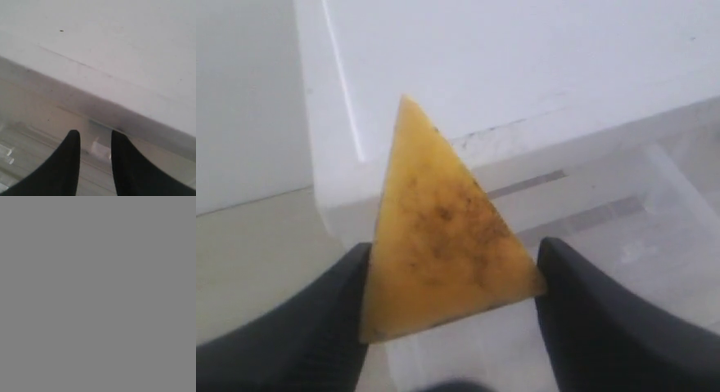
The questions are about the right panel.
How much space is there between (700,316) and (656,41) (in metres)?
0.254

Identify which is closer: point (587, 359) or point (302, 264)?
point (587, 359)

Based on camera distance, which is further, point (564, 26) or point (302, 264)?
point (302, 264)

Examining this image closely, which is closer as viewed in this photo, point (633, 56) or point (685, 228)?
point (633, 56)

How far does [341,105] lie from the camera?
20.5 cm

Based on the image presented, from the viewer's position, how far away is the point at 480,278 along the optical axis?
106mm

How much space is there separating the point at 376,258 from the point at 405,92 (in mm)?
127

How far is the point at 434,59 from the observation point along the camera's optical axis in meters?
0.234

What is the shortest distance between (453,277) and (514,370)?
276 mm

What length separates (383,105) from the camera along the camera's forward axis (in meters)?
0.207

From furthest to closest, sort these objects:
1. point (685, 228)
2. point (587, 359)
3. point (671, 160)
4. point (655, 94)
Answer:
point (685, 228)
point (671, 160)
point (655, 94)
point (587, 359)

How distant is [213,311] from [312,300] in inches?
15.40

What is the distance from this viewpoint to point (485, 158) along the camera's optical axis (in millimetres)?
172

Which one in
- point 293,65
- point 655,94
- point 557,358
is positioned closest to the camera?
point 557,358

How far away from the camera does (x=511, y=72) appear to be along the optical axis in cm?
22.1

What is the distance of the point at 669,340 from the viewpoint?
0.061 meters

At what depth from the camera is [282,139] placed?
0.435m

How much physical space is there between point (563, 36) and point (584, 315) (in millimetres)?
206

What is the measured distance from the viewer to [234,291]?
411 millimetres

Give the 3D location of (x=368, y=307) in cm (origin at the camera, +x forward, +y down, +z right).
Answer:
(10.1, 3.3, -2.2)

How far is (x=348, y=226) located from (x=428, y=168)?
2.61 inches

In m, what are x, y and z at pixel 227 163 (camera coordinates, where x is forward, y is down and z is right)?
(0.436, -0.015, -0.245)

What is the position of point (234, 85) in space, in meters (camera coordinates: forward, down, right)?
(0.378, -0.086, -0.207)
